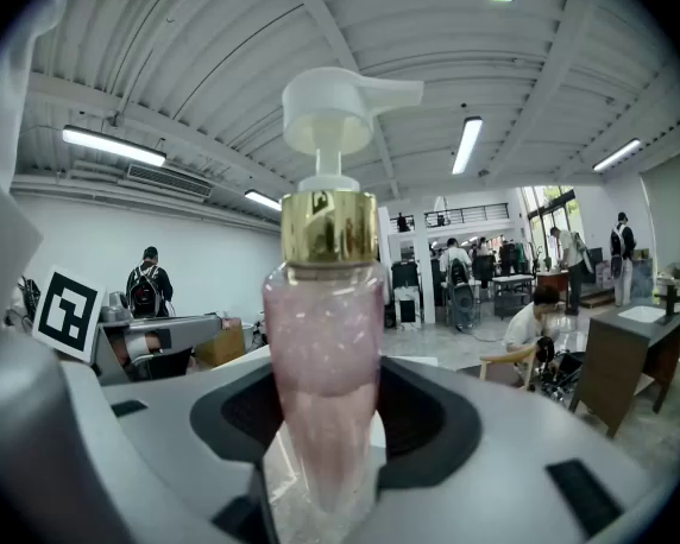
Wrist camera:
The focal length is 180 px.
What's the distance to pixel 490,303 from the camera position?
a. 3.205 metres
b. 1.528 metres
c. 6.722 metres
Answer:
a. 3.205 metres
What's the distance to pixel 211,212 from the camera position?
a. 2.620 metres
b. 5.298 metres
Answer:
a. 2.620 metres
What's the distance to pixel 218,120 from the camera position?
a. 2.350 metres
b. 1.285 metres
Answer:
b. 1.285 metres
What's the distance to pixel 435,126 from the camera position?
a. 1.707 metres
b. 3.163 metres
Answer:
a. 1.707 metres
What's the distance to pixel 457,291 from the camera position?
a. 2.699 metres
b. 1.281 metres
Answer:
a. 2.699 metres
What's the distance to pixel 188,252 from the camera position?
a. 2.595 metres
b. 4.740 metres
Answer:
a. 2.595 metres
